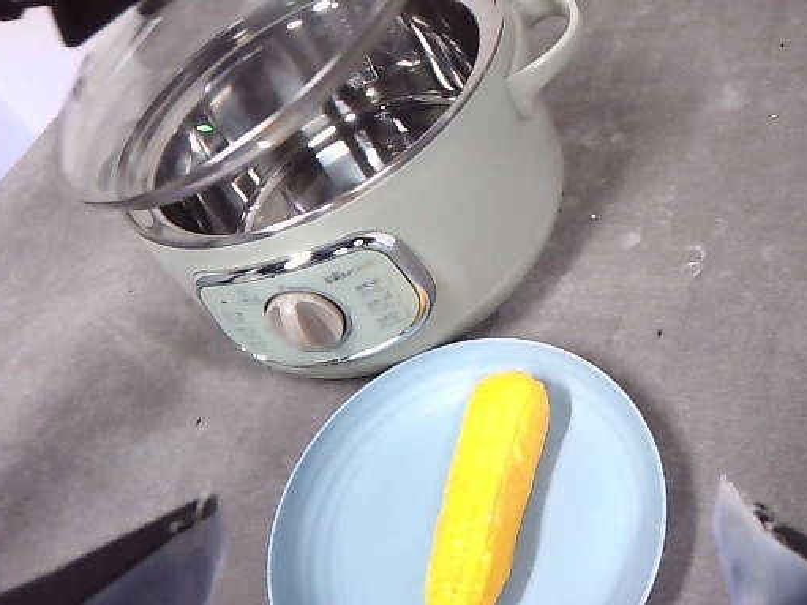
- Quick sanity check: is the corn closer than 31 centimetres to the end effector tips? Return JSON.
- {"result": true}
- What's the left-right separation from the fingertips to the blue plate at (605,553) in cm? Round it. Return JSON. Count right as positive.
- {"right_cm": 6}
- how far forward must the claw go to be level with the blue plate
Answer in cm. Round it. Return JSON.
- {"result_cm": 16}
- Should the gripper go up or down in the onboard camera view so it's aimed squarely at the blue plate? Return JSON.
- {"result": "down"}
